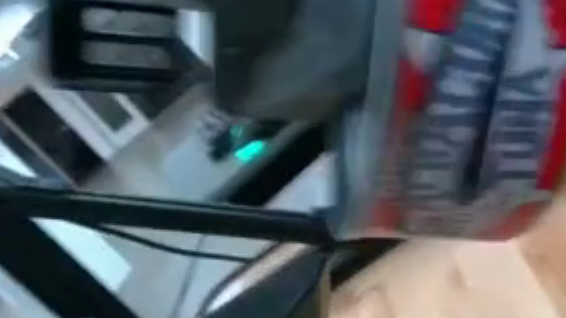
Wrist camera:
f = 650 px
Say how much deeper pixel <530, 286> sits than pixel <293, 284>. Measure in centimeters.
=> 28.1 centimeters behind.
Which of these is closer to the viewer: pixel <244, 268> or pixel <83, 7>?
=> pixel <83, 7>
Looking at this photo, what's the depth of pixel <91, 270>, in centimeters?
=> Around 58.2 centimeters.
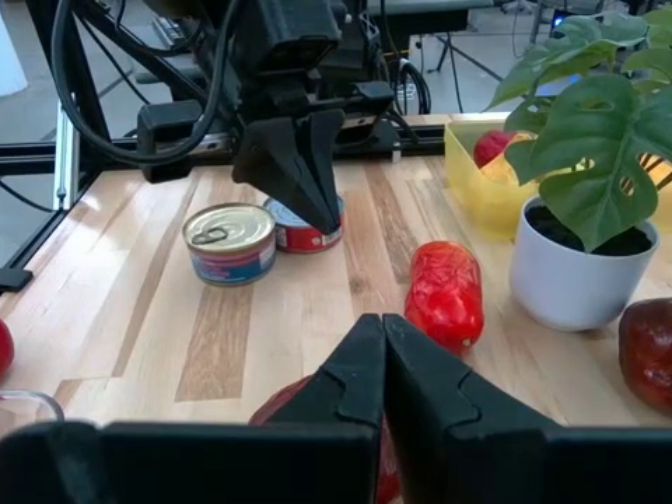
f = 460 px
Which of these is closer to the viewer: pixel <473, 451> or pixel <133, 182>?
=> pixel <473, 451>
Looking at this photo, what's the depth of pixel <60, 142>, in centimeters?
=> Around 55.9 centimeters.
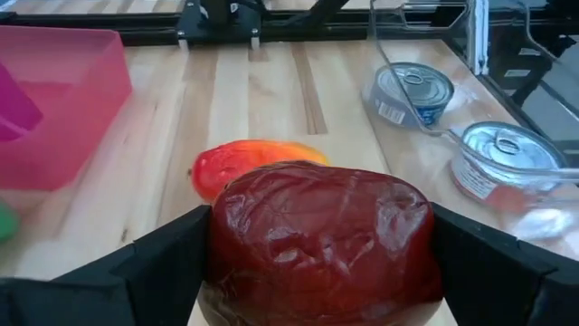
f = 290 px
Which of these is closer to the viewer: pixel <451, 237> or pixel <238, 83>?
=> pixel <451, 237>
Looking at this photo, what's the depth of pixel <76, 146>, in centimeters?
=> Around 27.2 centimeters.
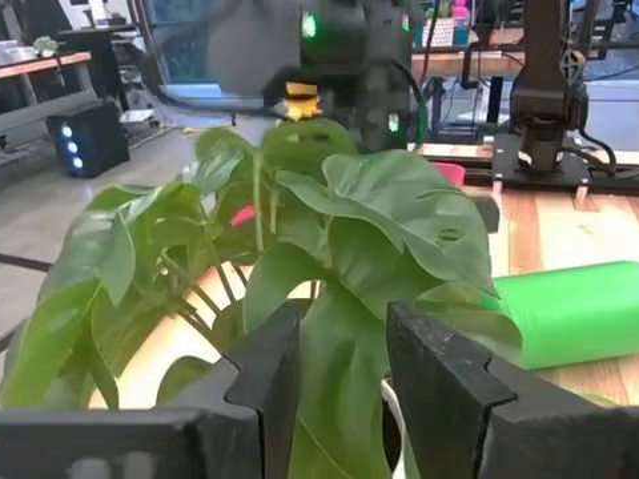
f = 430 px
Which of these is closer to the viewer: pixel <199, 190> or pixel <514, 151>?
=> pixel <199, 190>
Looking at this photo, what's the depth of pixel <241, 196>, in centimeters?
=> Around 14.7 centimeters.
